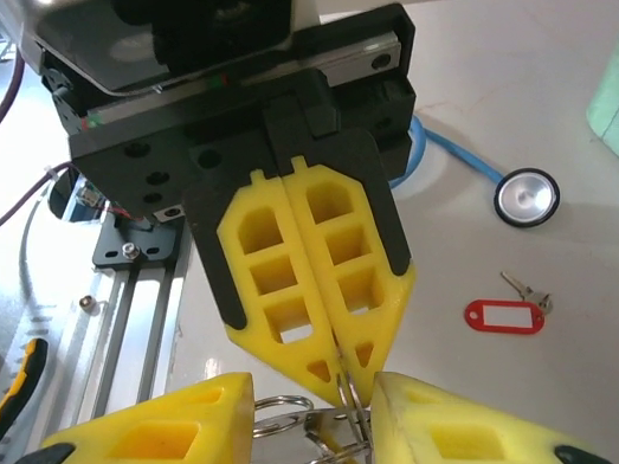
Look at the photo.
Which of the spot at pixel (205,97) and the red-tagged key at (507,315) is at the front, depth-wise?

spot at pixel (205,97)

Where along the depth axis is the spot at pixel (575,232), counting from the camera, in cm?

34.1

How far away from the viewer does the spot at pixel (385,257) sit, in cm?

11.5

Determine whether the spot at pixel (263,0) or the spot at pixel (400,118) is closer to the camera.

spot at pixel (263,0)

